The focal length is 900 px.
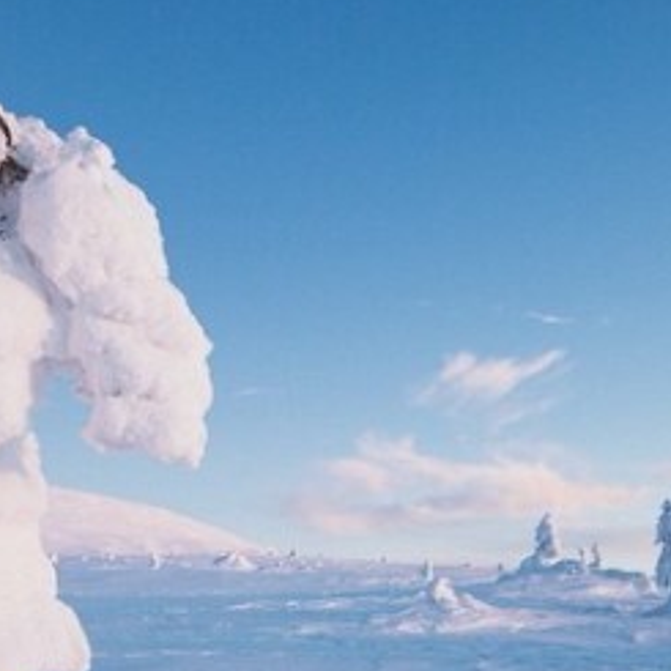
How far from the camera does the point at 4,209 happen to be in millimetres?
1986

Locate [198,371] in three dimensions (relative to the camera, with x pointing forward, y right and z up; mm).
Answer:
(1971, -296, -74)

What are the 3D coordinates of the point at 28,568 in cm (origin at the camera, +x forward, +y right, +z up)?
(200, -67, -50)

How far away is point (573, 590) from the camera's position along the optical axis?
3381 centimetres

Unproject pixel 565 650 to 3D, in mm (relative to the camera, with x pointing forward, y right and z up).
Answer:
(16009, 4097, -5558)

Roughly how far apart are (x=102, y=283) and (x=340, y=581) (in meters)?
39.7

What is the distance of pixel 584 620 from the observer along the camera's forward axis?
22.3 m

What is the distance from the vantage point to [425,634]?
18855 mm

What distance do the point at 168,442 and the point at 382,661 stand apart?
13997 mm

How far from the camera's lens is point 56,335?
1.88 m

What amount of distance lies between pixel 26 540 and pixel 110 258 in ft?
2.22

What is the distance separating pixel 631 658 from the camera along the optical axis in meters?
14.7

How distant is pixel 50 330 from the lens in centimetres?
187

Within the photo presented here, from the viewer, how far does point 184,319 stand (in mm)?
1952

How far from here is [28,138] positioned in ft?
6.65
